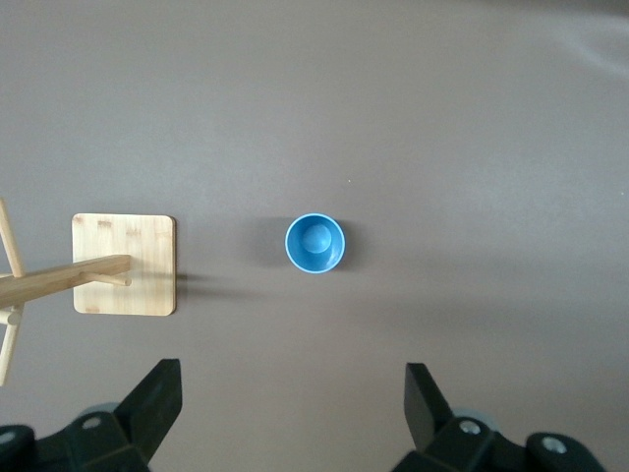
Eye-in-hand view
Q1. Give me the depth of the point at (86, 43). Roughly is fine. Answer in a sentence.
A1. The camera is separated from the point at (86, 43) by 58 centimeters.

Q2. Could you tell me how far apart the point at (55, 205) and the point at (590, 21) really are? Roughly is fine. Answer in a sentence.
A2. The distance separating the point at (55, 205) and the point at (590, 21) is roughly 88 centimeters.

Q3. How far from the camera would you say the point at (215, 376) is? Roughly is fine. Answer in a sentence.
A3. The camera sees the point at (215, 376) at a depth of 62 centimeters.

Q4. What's the distance to the point at (491, 169) from the camera position? Roughly is fine. Answer in a sentence.
A4. Relative to the camera, the point at (491, 169) sits at a depth of 60 centimeters.

Q5. depth of the point at (419, 56)
Roughly is fine. Answer in a sentence.
A5. The estimated depth of the point at (419, 56) from the camera is 58 centimeters.

